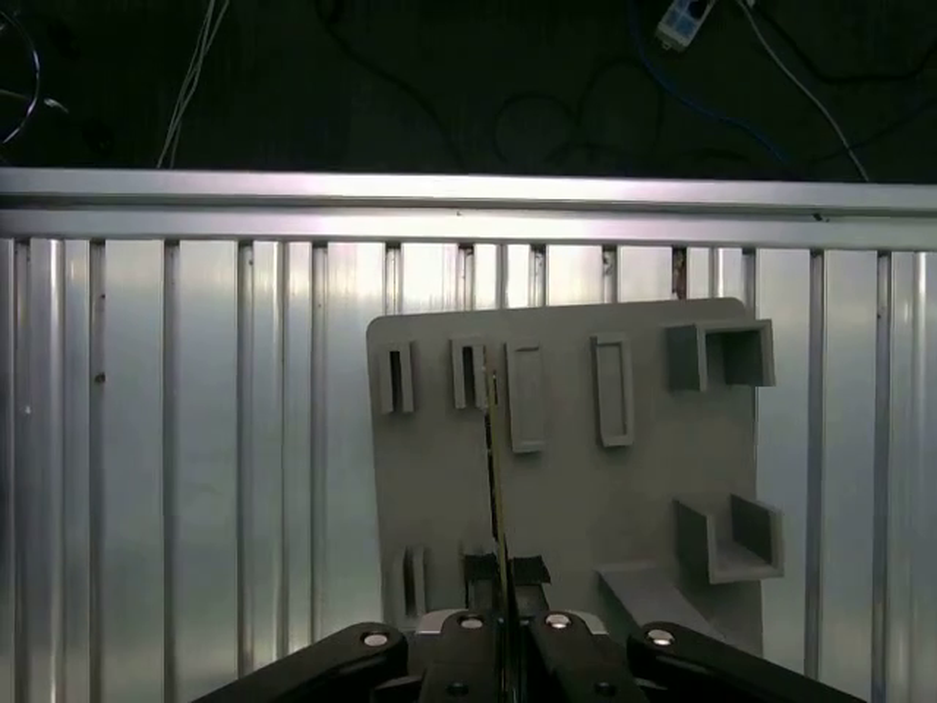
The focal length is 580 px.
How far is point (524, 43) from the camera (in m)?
1.144
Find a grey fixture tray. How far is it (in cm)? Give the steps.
Pixel: (622, 462)
Opposite edges: (378, 492), (754, 473)
Size in pixels = sqrt((754 - 378)^2 + (492 - 473)^2) = 376 px
Real size: about 20.6 cm
Depth = focal length * real size / size in pixels = 580 * 20.6 / 376 = 31.8 cm
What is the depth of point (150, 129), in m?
1.118
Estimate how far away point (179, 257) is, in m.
0.311
